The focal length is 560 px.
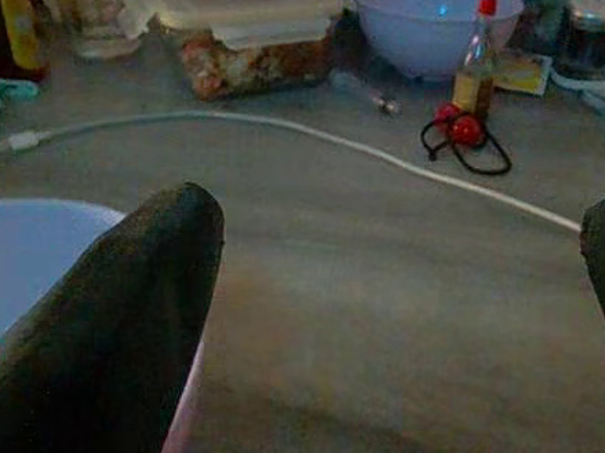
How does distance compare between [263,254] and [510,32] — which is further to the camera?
[510,32]

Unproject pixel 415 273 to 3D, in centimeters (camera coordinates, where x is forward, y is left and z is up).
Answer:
(24.8, -5.0, -2.1)

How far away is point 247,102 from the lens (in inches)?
16.65

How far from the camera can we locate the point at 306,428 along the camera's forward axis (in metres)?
0.189

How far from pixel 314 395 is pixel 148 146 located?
22.2cm

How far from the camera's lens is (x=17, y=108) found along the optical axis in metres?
0.416

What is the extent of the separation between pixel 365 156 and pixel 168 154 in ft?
0.401

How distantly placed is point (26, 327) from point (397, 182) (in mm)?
267

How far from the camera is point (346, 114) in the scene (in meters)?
0.395

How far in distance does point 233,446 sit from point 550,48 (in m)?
0.458

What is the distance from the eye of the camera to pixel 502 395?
0.193 m

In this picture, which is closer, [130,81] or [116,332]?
[116,332]

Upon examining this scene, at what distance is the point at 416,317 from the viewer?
0.226 m

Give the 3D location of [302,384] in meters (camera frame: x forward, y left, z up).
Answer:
(0.203, 0.000, -0.056)

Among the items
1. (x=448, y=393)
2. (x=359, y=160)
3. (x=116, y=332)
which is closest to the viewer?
(x=116, y=332)

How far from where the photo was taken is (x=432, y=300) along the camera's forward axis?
232 millimetres

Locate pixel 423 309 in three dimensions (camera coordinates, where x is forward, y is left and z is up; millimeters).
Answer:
(229, -50, -34)

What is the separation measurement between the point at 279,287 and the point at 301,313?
0.018m

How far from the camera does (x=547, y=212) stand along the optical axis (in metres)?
0.283

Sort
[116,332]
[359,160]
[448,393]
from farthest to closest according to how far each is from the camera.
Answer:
[359,160] → [448,393] → [116,332]

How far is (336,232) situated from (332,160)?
77mm

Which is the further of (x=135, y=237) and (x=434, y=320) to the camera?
(x=434, y=320)

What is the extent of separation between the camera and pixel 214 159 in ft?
1.143
